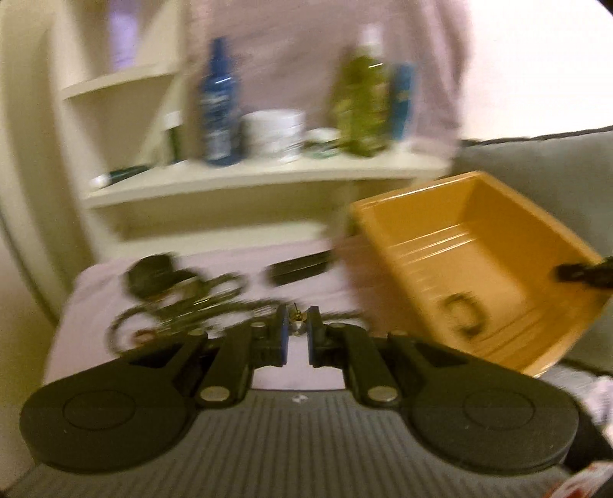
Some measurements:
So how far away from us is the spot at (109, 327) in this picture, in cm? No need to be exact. 22
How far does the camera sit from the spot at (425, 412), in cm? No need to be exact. 5
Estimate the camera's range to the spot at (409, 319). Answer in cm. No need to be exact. 27
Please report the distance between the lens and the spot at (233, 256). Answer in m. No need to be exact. 0.33
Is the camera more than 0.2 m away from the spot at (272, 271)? Yes.
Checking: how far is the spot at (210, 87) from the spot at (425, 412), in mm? 321
